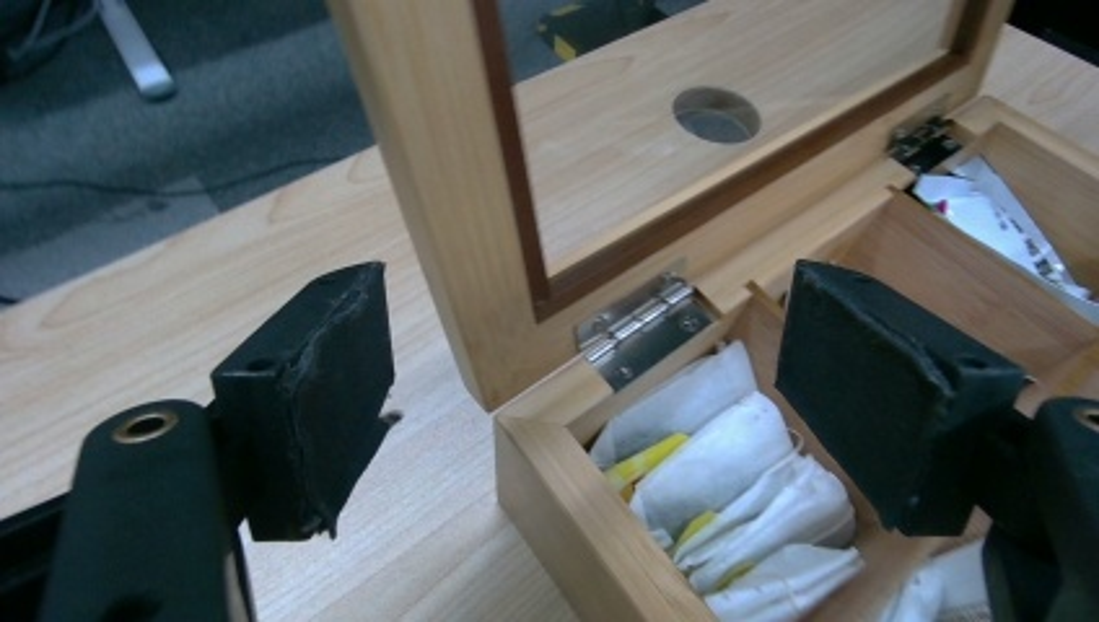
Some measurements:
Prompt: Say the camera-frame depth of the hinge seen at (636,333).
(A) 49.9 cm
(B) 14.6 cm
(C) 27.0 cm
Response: (B) 14.6 cm

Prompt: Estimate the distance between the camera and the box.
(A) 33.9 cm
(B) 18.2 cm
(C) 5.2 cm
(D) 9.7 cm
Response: (A) 33.9 cm

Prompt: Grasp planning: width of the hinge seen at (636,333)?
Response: 1.8 cm.

